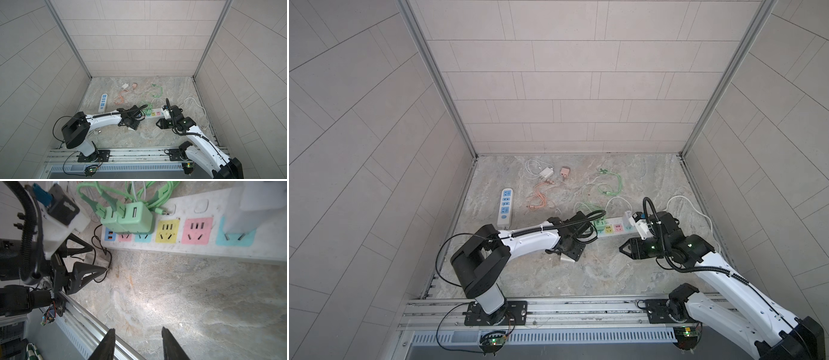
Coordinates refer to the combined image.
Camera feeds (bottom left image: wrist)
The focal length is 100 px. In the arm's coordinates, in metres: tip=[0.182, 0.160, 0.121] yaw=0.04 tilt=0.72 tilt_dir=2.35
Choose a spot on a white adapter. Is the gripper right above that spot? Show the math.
White adapter: at (256, 204)
Spot straight below the gripper: (167, 307)
Gap right in the picture ≈ 0.088 m
Gap up in the picture ≈ 0.101 m
Picture right, in the arm's axes = (cos(yaw), sin(yaw)) = (cos(0.04), sin(0.04)) = (0.999, 0.040)
Picture up, in the arm's axes = (-sin(yaw), cos(yaw)) = (-0.040, 0.999)
Move = gap right · picture right + gap up · picture up = 0.088 · (0.999, 0.040) + 0.101 · (-0.040, 0.999) = (0.084, 0.104) m
Goal = tip + move = (0.182, 0.160) + (0.084, 0.104) = (0.266, 0.264) m
Distance to move = √(0.084² + 0.104²) = 0.134 m
Lined up (within 0.02 m)? 0.134 ≥ 0.02, so no
